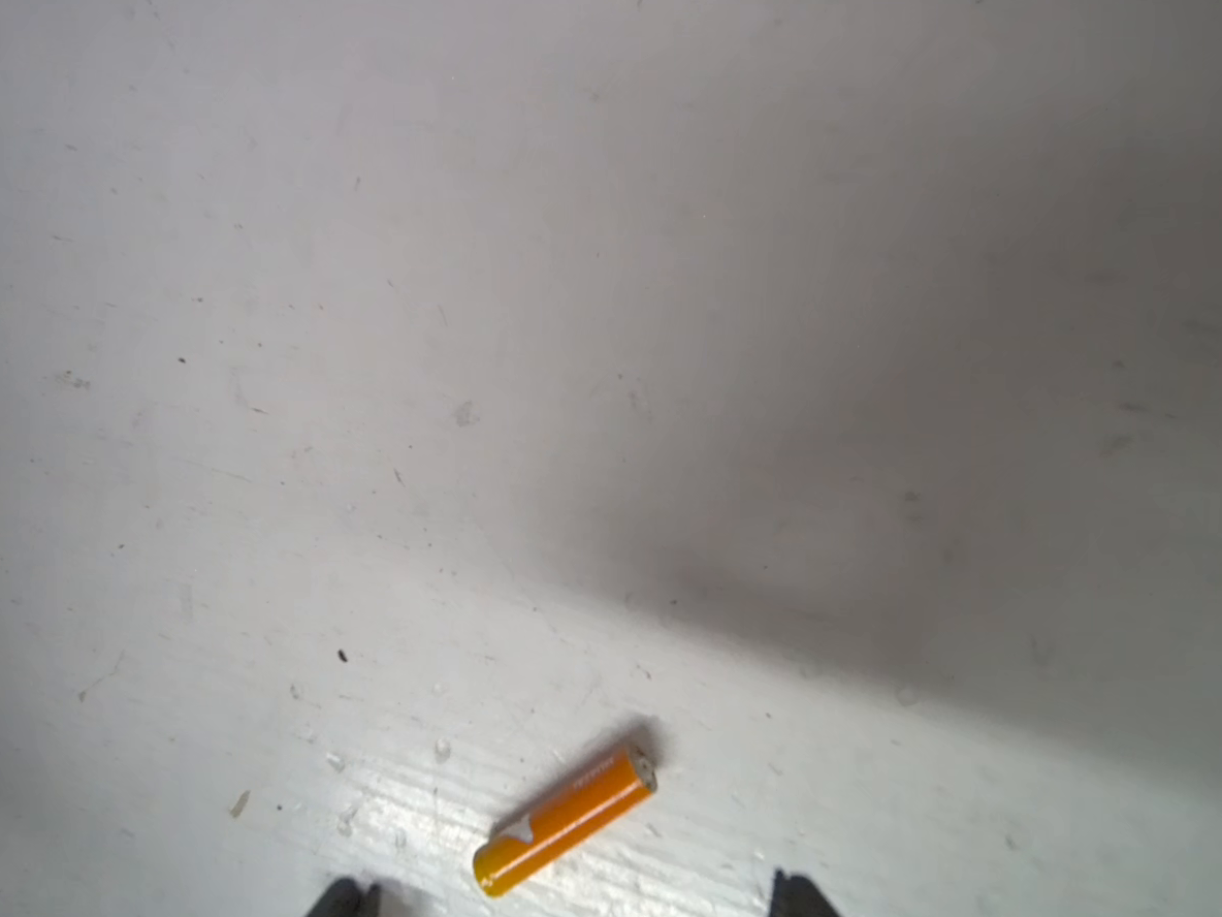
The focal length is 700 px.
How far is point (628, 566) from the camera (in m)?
0.144
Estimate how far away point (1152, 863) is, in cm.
12.6
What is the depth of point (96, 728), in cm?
18.0
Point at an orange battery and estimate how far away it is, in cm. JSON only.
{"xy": [619, 780], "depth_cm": 13.8}
